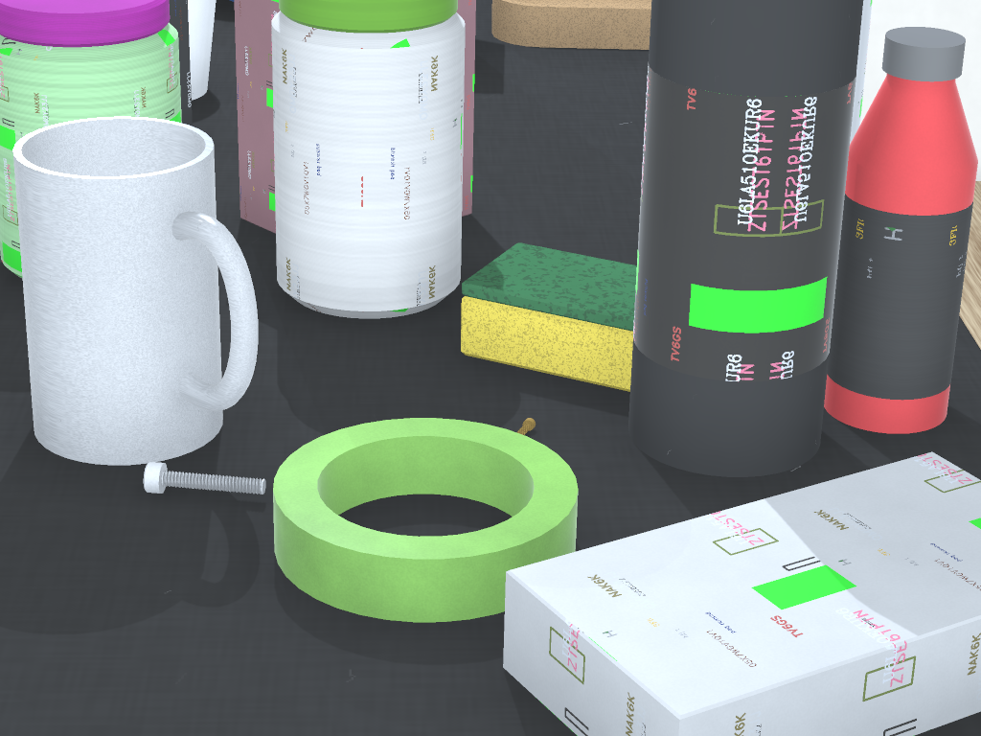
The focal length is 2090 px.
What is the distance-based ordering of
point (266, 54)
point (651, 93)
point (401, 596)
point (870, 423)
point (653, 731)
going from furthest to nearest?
point (266, 54)
point (870, 423)
point (651, 93)
point (401, 596)
point (653, 731)

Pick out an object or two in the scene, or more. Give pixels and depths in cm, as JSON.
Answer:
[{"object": "sponge", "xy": [553, 314], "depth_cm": 86.6}]

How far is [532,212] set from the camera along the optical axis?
1.06 meters

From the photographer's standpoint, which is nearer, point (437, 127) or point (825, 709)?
point (825, 709)

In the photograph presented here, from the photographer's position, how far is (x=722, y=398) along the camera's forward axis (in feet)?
2.57

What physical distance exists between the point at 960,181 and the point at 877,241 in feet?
0.13

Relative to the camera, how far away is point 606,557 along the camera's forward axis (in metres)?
0.66

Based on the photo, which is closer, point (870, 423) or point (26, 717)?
point (26, 717)

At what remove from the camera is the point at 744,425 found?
2.580 ft

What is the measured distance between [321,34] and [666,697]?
388mm

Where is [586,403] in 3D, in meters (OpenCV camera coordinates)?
(0.039, 0.015, 0.852)

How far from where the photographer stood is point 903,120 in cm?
78.9

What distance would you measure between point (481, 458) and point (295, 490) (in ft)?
0.25

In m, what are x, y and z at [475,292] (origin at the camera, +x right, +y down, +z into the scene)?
(-0.006, -0.032, 0.877)

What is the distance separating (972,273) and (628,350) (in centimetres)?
247.7

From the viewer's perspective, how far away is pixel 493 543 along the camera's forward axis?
2.280ft

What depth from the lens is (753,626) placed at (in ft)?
2.06

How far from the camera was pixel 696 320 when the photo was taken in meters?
0.77
